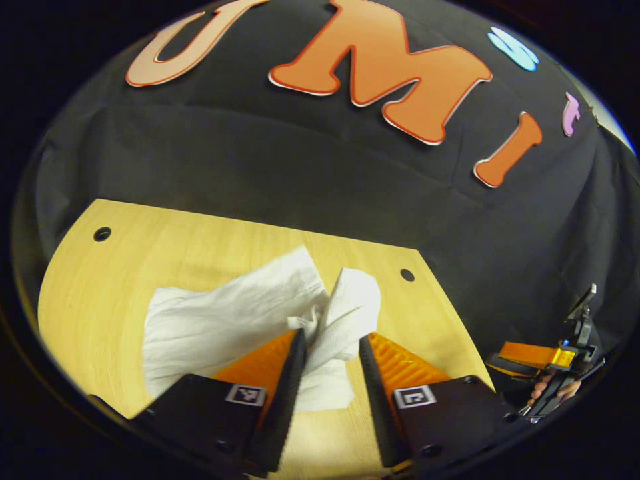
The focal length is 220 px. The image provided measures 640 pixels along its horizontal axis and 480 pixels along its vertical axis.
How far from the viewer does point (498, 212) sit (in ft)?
1.816

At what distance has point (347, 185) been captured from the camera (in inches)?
19.71

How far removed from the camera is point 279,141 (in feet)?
1.268

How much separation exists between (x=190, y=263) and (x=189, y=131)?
0.337 metres

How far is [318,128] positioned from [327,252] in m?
0.400

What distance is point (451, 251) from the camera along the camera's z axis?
0.729 metres

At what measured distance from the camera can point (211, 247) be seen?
0.494 meters

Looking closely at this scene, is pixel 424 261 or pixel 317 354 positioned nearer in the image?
pixel 317 354

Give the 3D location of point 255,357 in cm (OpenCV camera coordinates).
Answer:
(-3.8, 7.6, 10.1)

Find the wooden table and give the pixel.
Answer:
(127, 267)

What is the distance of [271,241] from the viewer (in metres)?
0.594

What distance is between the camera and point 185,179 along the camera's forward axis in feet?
1.470

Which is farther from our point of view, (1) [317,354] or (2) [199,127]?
(2) [199,127]

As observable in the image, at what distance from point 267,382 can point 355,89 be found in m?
0.440

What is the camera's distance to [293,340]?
0.407ft

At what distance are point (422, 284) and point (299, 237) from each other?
46.0 centimetres

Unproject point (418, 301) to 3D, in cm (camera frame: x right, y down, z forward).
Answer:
(30.4, 21.6, 58.9)

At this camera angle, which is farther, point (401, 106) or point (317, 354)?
point (401, 106)
